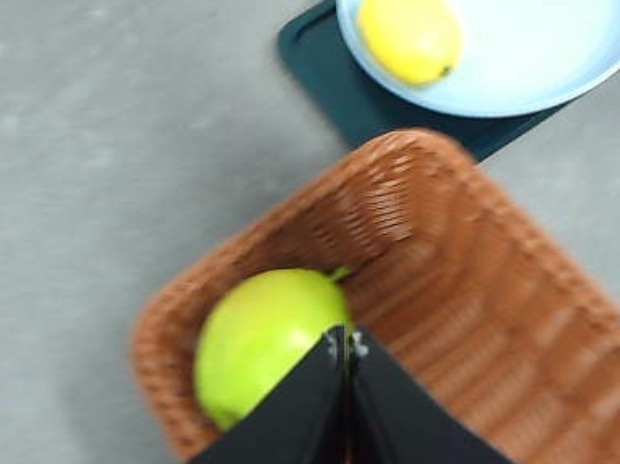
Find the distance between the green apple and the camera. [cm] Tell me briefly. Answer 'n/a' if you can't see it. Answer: I'd say 33.6 cm.
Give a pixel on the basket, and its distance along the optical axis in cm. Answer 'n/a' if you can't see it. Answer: 497,300, 39.2 cm
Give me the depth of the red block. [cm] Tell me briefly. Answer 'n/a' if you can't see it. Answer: n/a
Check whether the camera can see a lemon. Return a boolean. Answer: true
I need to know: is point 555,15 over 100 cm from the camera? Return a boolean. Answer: false
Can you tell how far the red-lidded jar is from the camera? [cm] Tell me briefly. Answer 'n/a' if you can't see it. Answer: n/a
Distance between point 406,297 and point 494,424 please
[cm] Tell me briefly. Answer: That's roughly 8.1 cm.
